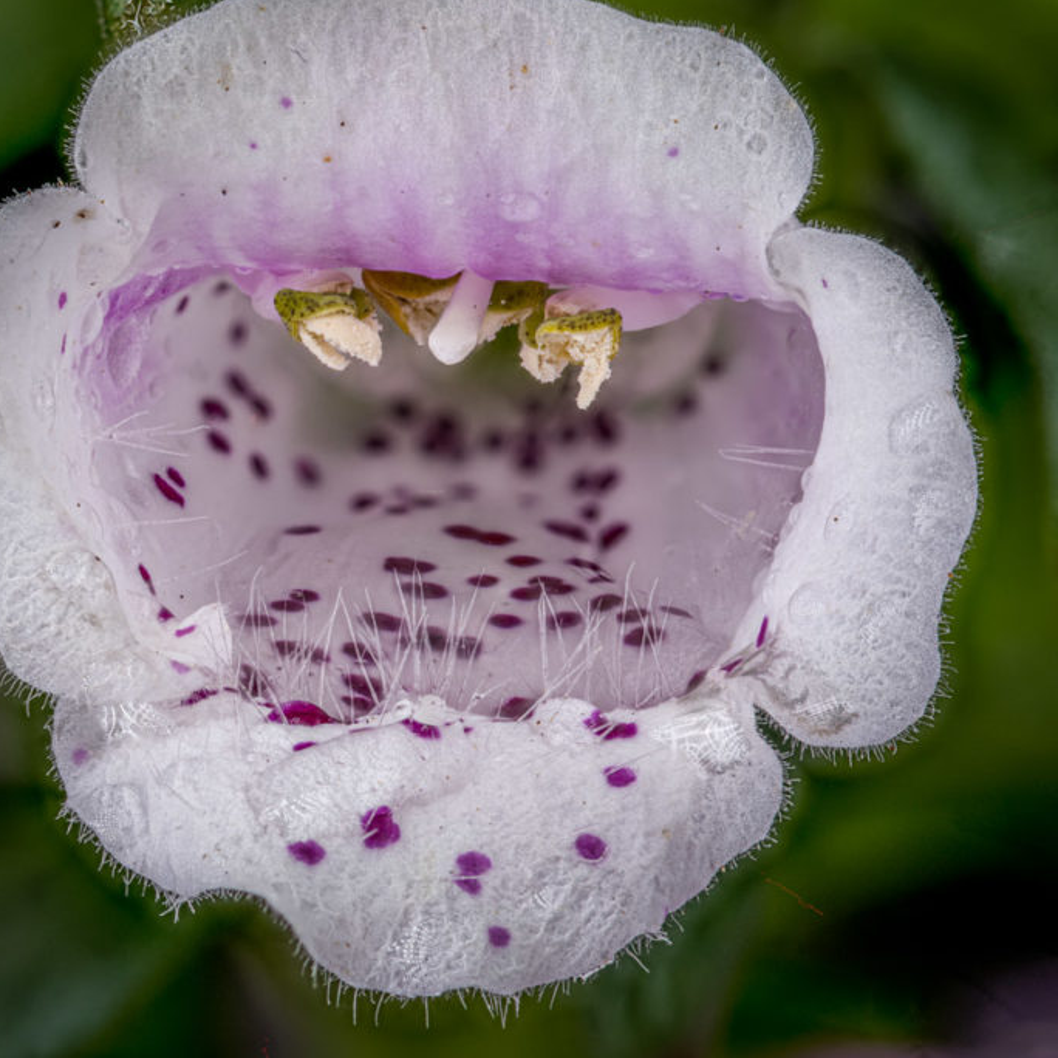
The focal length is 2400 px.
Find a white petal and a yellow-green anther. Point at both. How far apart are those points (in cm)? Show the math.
White petal: at (449, 138), depth ~ 5.7 cm
Yellow-green anther: at (333, 325), depth ~ 6.5 cm
Gap across the image ~ 0.5 cm
Depth gap = 6.5 - 5.7 = 0.8 cm
Distance = sqrt(gap across the image**2 + depth gap**2) = sqrt(0.5**2 + 0.8**2) = 0.9 cm
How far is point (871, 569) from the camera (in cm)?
5.7
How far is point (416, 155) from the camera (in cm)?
5.7
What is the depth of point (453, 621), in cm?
6.6
